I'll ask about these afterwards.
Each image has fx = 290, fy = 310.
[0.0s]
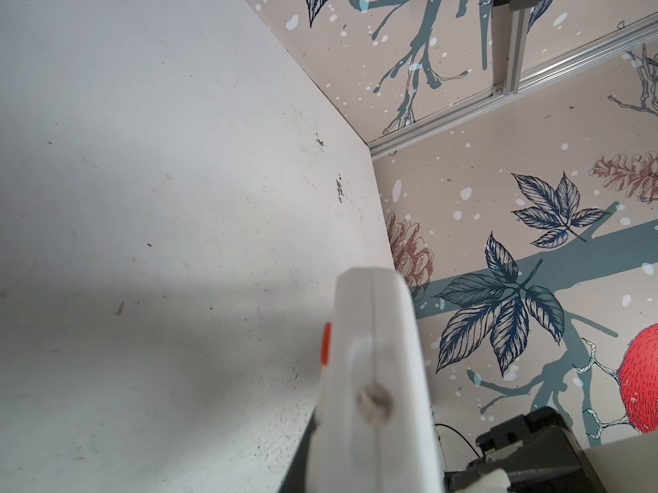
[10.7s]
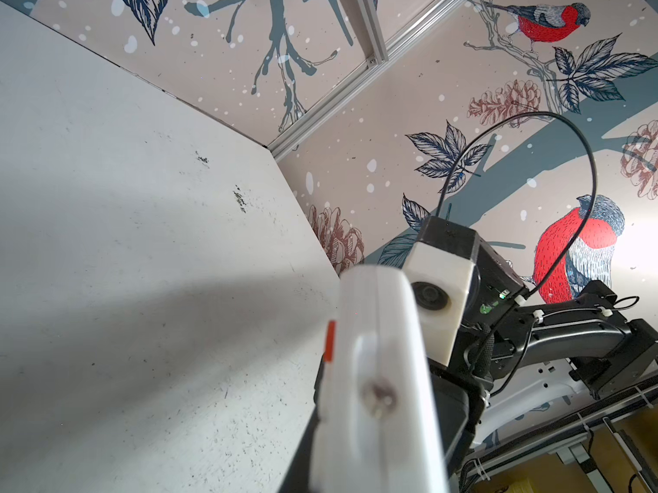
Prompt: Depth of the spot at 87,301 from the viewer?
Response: 28.0 centimeters.

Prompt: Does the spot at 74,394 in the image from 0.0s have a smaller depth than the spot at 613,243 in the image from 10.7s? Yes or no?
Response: Yes.

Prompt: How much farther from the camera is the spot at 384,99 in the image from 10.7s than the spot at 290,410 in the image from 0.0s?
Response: 52.0 centimeters.

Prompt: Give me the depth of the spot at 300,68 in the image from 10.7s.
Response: 75.1 centimeters.

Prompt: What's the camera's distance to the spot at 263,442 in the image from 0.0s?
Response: 27.1 centimeters.

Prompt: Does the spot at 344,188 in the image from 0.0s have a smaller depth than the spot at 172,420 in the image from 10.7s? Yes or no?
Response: No.

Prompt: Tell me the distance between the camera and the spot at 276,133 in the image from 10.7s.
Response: 91.0 centimeters.

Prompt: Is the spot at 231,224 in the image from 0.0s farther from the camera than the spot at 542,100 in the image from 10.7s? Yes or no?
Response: No.

